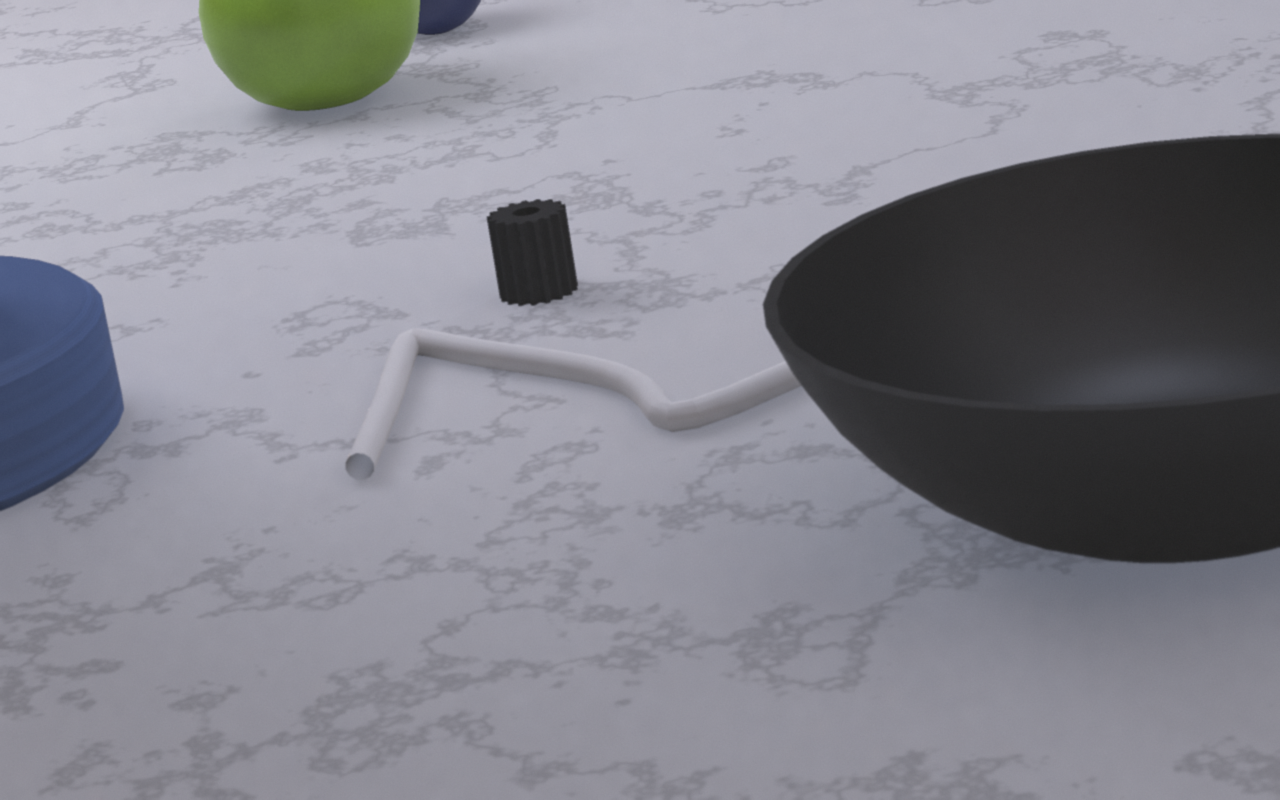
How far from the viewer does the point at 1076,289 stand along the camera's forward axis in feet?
2.640

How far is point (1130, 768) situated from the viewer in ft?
2.077

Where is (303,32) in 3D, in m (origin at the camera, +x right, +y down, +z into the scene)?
(-0.107, -0.117, 1.120)

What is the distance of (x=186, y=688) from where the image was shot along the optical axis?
72.8cm

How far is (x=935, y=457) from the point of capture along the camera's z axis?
2.253 ft

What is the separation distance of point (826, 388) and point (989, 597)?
0.181 feet

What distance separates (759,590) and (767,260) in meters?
0.221

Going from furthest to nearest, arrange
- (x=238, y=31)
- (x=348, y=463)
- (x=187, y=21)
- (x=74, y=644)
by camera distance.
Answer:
(x=187, y=21) → (x=238, y=31) → (x=348, y=463) → (x=74, y=644)

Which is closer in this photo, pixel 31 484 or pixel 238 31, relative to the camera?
pixel 31 484

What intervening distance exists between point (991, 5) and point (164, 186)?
279mm

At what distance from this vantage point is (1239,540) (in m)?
0.691

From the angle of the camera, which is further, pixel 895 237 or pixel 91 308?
pixel 91 308

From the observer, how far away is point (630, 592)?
74.2 cm

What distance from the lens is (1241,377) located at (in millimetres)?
789

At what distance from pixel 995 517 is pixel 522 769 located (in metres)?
0.108

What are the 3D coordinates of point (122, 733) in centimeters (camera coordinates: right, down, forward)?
(-10.5, 6.7, 71.1)

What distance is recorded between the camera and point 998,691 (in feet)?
2.201
